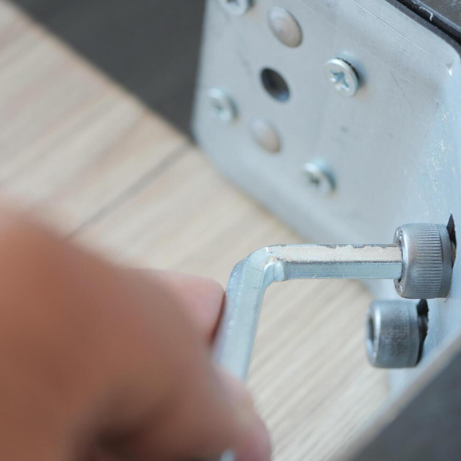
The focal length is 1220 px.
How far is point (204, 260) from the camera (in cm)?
28.3
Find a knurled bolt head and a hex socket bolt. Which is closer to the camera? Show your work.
Knurled bolt head: at (424, 261), depth ≈ 20.5 cm
Hex socket bolt: at (394, 334), depth ≈ 22.7 cm
Compare the depths: 20.5 < 22.7
Closer to the camera: knurled bolt head
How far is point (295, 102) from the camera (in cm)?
25.7
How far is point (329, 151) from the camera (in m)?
0.258
